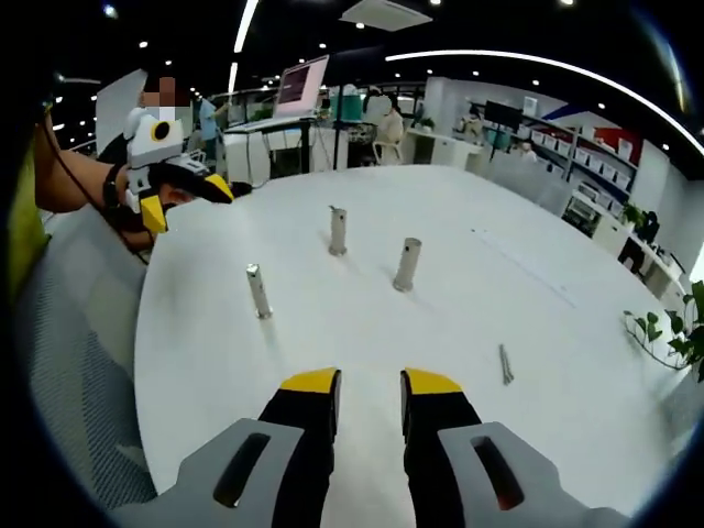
Input: From where this photo was taken, how far away is the point at x=451, y=151? Report lengths in millimetres.
Output: Around 2924 millimeters
Input: Report the depth value at the point at x=380, y=446. Report lengths in millimetres.
Output: Around 137 millimeters
Input: What's nearer the camera in this picture, the point at x=391, y=191 or the point at x=495, y=89?
Output: The point at x=391, y=191
Input: Estimate how far from the lens the point at x=515, y=405 is. Report lengths in millimetres.
Output: Around 159 millimeters
Input: In terms of distance to the camera, which is greater: the point at x=177, y=271 or the point at x=230, y=184?
Output: The point at x=230, y=184
